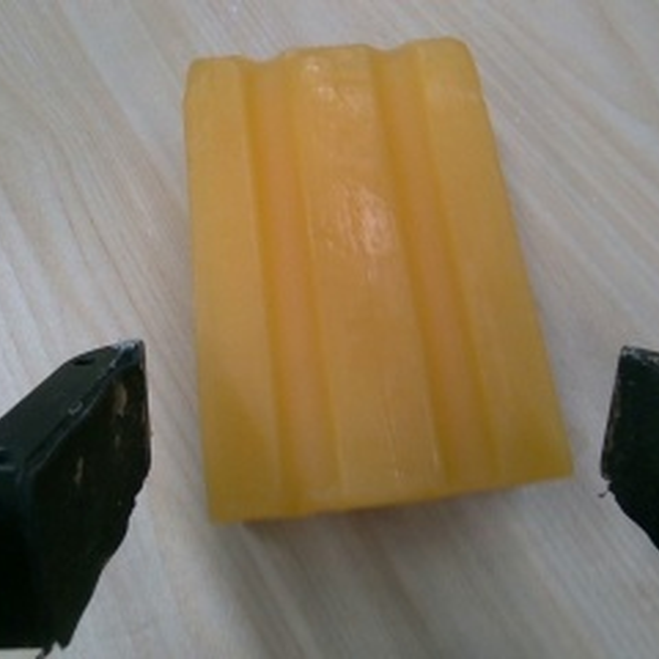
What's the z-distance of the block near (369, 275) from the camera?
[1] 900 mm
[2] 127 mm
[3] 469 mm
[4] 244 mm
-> 2
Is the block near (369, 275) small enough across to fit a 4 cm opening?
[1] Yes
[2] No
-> 2
